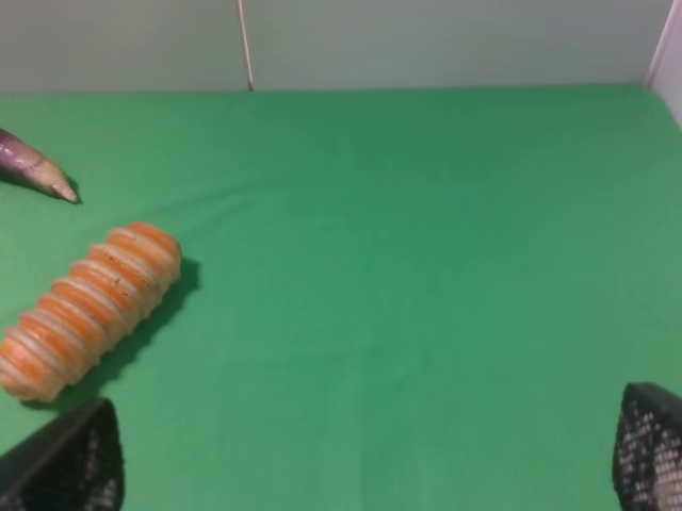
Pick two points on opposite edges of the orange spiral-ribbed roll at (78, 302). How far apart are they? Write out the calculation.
Actual span ≈ 5.6 cm
Edges: (57, 280), (117, 343)
Span in pixels = sqrt((117 - 57)^2 + (343 - 280)^2) = 87 px
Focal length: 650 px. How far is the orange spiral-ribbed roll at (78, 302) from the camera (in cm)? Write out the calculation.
Depth = focal length * actual span / span in pixels = 650 * 5.6 / 87 = 41.8 cm
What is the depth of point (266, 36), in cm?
62.8
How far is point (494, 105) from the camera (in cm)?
65.7
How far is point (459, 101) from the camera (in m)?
0.662
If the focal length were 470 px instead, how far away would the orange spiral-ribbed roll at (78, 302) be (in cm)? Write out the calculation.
Depth = focal length * actual span / span in pixels = 470 * 5.6 / 87 = 30.3 cm
